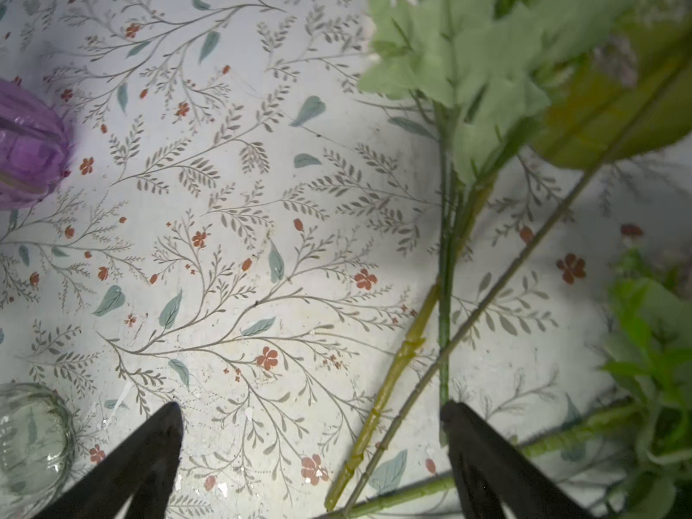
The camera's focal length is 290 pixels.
Operator: how much further forward from the jaw tips to the red bloom seen at <364, 278>
Robot: 11.6 centimetres
Operator: Does the red bloom seen at <364, 278> appear on the right-hand side relative to the gripper?
Robot: yes
